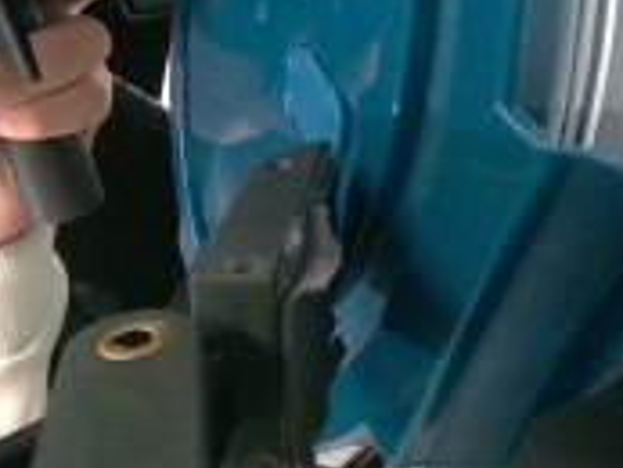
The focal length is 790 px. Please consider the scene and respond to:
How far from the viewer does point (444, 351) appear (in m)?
0.087

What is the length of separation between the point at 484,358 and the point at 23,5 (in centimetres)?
19.2

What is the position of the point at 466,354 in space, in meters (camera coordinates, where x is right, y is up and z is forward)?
(0.017, -0.013, 0.085)

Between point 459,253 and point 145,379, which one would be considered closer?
point 145,379

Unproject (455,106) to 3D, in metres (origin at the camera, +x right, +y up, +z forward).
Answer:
(0.015, 0.014, 0.081)

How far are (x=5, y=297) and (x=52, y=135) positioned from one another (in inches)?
3.78

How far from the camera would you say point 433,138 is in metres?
0.085

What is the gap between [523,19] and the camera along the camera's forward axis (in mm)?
75

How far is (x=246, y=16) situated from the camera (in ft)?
0.565

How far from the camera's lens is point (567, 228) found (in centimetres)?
7.3

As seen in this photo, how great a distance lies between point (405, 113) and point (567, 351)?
3.2 cm

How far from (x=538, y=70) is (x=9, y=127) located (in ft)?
0.679

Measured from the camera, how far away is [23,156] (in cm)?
26.0

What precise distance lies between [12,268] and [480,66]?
10.95 inches

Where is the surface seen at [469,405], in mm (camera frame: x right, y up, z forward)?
(18, -19, 89)

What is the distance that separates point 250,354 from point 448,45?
1.50 inches

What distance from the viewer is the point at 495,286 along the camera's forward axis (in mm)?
78

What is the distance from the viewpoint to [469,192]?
0.080m

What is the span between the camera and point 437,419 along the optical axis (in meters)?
0.092
